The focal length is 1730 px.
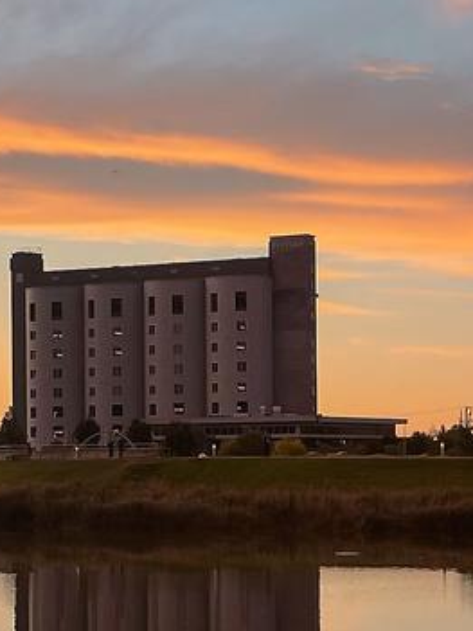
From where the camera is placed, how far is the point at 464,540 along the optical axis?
74.7 m

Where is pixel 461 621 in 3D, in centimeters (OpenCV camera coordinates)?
(498, 678, 3818)

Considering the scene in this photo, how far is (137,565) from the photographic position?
187 feet

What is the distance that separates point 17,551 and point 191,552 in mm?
10271

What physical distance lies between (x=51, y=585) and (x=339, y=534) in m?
28.8

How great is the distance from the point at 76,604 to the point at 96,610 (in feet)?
5.53

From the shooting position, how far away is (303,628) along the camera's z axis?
36455 mm

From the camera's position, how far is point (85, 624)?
3754cm

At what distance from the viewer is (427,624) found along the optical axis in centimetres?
3761

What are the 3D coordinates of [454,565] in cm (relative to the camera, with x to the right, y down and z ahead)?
(739, 851, 5872)

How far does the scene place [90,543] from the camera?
240ft

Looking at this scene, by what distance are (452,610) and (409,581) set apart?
9791 millimetres

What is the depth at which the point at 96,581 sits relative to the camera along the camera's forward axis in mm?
50101

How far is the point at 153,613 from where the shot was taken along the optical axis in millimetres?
39511

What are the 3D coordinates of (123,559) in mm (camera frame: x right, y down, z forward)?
(-3990, 8646, 60553)

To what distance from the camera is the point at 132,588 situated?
47012mm
